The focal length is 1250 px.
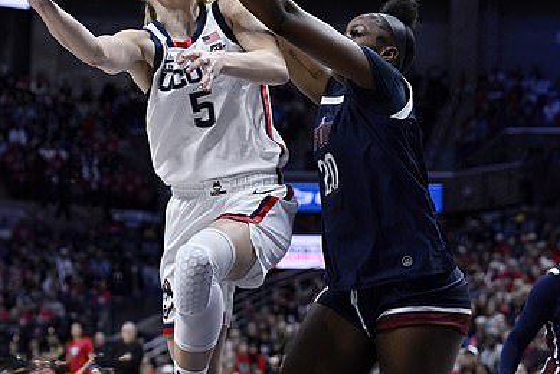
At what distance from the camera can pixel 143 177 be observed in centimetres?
2649

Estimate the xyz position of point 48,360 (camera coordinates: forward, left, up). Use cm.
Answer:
(1563, 291, -218)

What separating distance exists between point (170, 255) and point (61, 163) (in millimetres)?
20953

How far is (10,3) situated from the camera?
23.5 metres

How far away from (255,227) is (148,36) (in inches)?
39.3

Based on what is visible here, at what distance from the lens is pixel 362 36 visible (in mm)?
4611

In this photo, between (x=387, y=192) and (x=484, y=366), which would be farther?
(x=484, y=366)

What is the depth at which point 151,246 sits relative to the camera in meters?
25.4

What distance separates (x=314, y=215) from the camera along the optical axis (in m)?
25.2

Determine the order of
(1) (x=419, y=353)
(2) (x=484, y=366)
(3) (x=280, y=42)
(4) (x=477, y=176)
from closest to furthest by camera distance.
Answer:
1. (1) (x=419, y=353)
2. (3) (x=280, y=42)
3. (2) (x=484, y=366)
4. (4) (x=477, y=176)

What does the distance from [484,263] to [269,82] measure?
1696cm

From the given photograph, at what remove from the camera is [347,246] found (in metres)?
4.43

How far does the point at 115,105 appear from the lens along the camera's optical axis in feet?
90.2

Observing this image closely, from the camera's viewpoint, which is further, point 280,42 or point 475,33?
point 475,33

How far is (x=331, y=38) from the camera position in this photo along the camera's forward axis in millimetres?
3977

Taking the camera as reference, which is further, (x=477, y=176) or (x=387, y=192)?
(x=477, y=176)

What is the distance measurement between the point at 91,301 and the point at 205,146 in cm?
1749

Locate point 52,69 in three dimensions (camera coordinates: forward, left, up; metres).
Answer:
(28.97, 5.33, 2.75)

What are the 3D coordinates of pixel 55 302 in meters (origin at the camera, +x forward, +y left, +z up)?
(22.01, 3.98, -2.06)

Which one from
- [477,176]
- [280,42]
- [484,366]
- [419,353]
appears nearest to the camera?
[419,353]

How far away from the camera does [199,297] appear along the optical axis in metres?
4.91

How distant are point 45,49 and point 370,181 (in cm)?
2540

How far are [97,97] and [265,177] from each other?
75.9ft
